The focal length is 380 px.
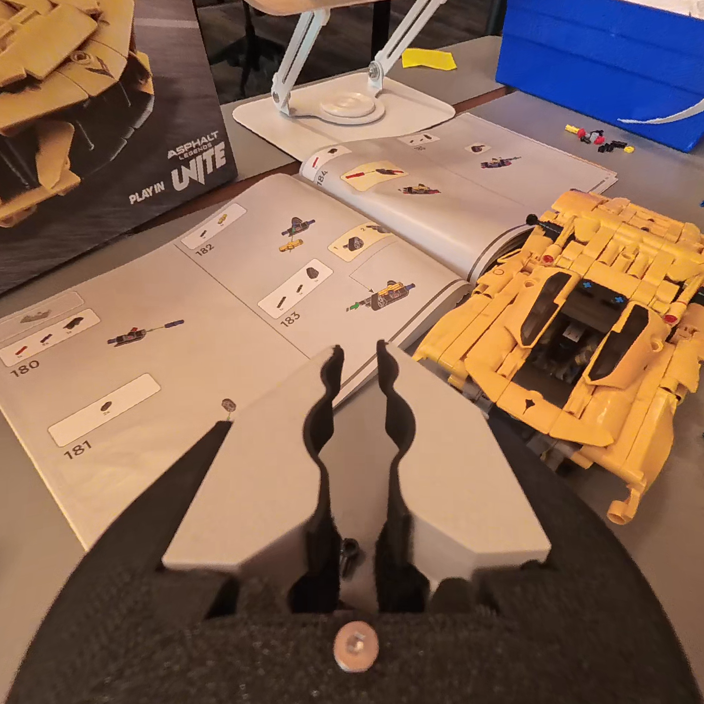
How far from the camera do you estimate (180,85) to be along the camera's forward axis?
0.295 meters

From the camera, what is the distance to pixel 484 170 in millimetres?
385

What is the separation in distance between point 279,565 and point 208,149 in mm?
352

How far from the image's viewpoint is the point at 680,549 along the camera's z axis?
0.169 meters

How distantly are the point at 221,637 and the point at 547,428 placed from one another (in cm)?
14.5

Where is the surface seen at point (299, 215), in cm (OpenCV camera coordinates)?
(-3.9, -10.3, 30.2)

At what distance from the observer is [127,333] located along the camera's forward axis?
0.244m

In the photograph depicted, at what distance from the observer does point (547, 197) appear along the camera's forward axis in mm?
356

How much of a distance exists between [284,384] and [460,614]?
0.073 meters

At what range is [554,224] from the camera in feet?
0.841

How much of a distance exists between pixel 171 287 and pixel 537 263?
0.792 feet

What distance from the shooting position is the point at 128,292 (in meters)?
0.267

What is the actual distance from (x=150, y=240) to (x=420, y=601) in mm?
309

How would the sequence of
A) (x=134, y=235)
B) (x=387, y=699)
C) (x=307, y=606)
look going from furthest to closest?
(x=134, y=235) > (x=307, y=606) > (x=387, y=699)

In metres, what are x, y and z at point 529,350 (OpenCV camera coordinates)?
(0.086, 0.000, 0.181)

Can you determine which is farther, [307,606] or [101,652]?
[307,606]

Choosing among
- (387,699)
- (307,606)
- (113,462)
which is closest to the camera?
(387,699)

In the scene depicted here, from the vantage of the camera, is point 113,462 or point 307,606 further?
point 113,462

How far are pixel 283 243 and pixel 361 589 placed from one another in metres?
0.230

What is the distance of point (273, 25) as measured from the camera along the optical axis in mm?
2618

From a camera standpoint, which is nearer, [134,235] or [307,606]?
[307,606]

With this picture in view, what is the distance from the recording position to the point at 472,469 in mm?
79

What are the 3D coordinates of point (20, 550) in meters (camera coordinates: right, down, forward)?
(-0.147, 0.089, 0.168)
